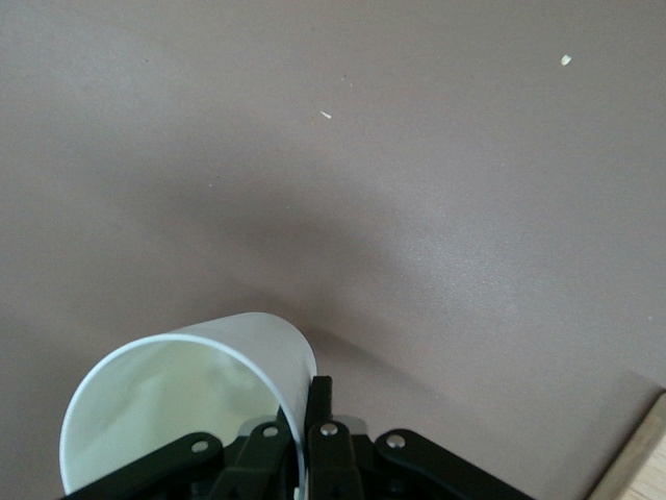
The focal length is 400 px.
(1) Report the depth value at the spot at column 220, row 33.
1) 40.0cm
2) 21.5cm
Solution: 2
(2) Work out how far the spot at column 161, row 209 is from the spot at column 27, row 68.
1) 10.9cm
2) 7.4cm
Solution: 1
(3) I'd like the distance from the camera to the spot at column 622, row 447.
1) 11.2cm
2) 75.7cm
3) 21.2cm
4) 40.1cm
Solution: 3
